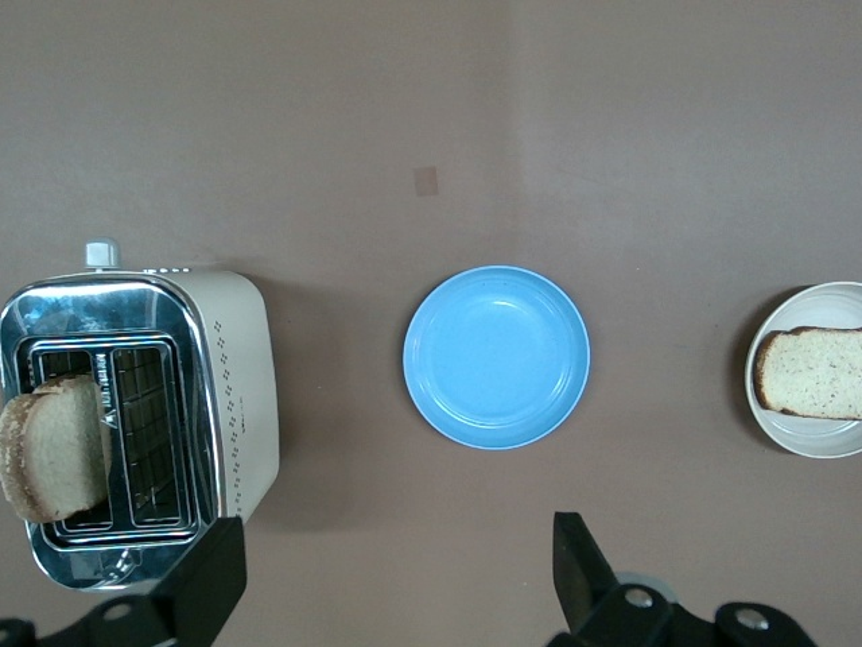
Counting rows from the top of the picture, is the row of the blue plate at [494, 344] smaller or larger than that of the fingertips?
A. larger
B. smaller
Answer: B.
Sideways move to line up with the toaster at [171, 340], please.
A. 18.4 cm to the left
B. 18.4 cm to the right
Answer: A.
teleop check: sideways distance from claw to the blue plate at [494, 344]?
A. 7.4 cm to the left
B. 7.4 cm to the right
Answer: B.
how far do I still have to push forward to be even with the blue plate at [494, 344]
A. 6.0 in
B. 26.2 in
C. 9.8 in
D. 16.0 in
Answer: D.
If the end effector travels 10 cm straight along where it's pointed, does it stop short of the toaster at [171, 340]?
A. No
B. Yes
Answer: B.
